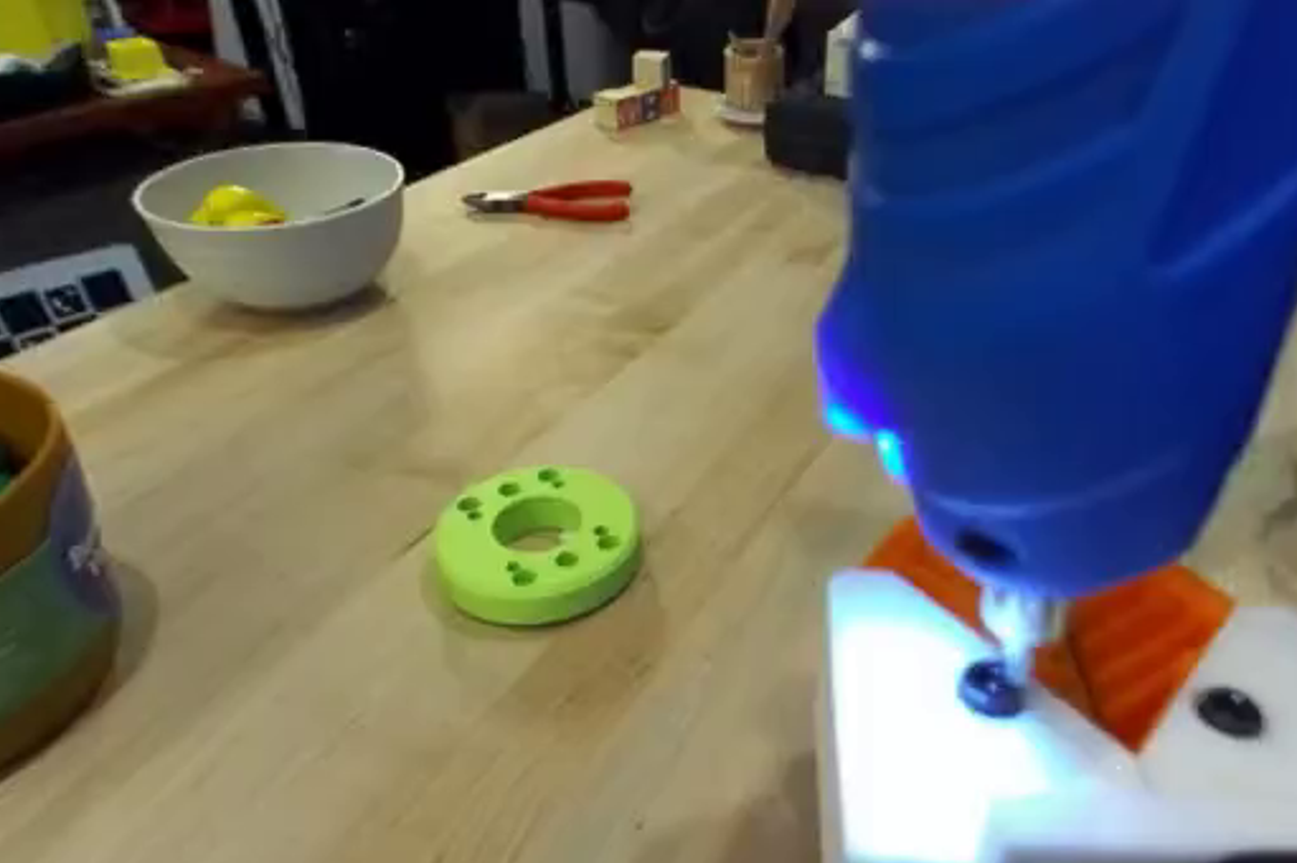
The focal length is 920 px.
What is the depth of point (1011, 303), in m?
0.10
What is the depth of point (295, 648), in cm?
36.9
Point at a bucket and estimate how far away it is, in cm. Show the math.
Location: (31, 595)
Opposite edges: (50, 402), (50, 739)
Apparent span = 739 − 402 = 337 px
Real span ≈ 12.0 cm
Depth = focal length × real span ÷ apparent span = 920 × 12.0 ÷ 337 = 32.8 cm
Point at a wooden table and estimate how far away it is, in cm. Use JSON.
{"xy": [364, 407], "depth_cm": 51.0}
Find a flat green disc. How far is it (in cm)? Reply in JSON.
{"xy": [541, 541], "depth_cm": 42.0}
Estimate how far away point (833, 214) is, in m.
0.77
